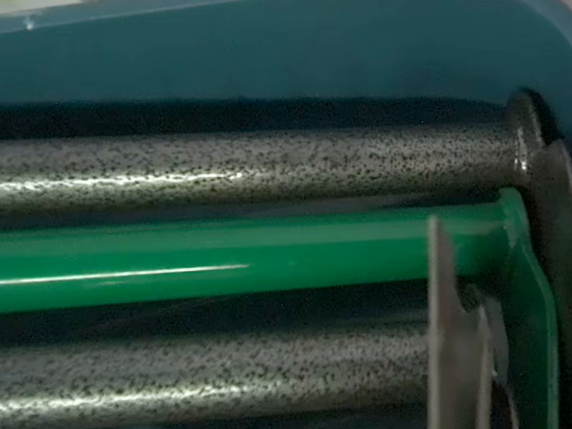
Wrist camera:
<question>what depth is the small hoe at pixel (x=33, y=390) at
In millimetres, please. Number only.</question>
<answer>168</answer>
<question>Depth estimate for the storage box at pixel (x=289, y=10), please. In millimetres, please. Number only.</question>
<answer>170</answer>
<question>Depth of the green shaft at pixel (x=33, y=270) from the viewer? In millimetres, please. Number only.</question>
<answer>179</answer>
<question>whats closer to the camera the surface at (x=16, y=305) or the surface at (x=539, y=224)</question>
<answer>surface at (x=539, y=224)</answer>
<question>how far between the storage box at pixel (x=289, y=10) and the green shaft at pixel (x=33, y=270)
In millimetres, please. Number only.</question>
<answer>101</answer>
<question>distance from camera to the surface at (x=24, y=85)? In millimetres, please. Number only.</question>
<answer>203</answer>
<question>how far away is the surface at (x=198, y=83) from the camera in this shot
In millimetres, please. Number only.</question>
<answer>198</answer>
